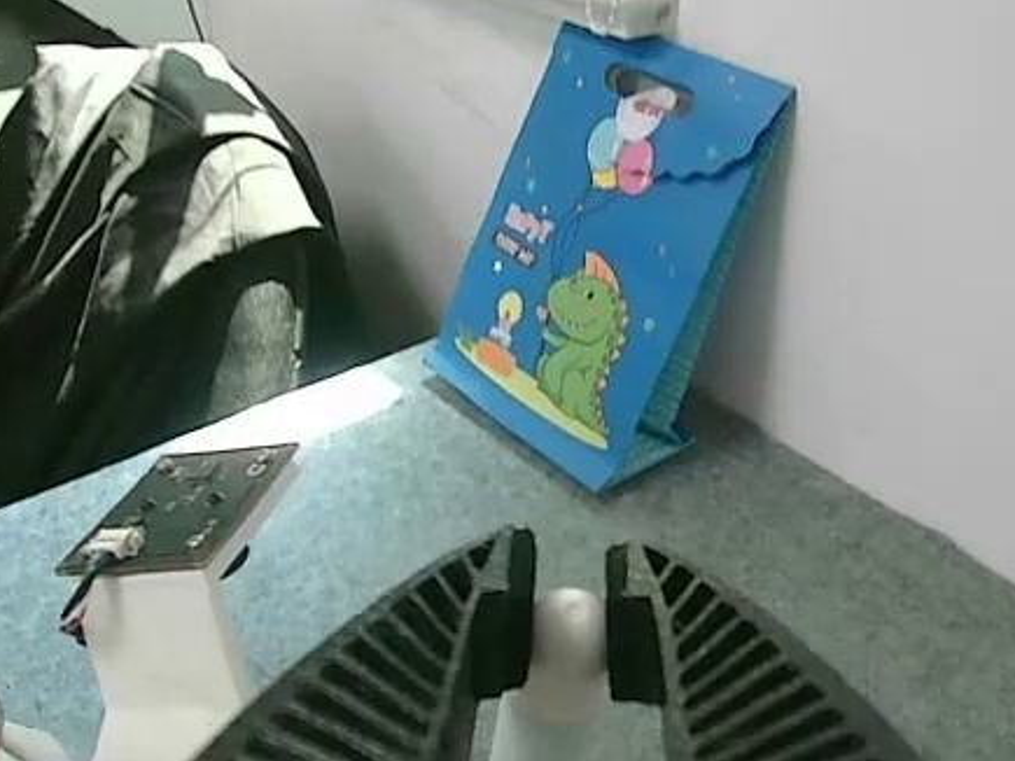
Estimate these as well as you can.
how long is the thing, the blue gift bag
close to 26.5 cm
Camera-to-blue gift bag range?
That's 65.9 cm.
